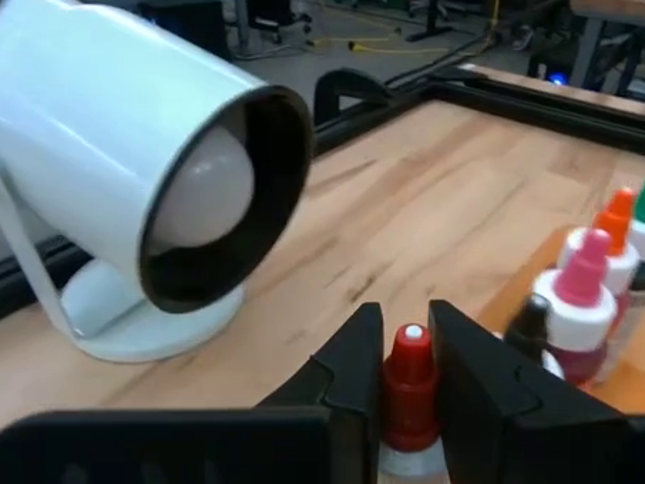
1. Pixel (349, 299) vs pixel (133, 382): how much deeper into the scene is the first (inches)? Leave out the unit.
1.8
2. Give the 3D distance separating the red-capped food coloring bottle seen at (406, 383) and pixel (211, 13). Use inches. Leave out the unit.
132.2
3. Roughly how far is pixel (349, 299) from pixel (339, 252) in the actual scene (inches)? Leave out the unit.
2.0
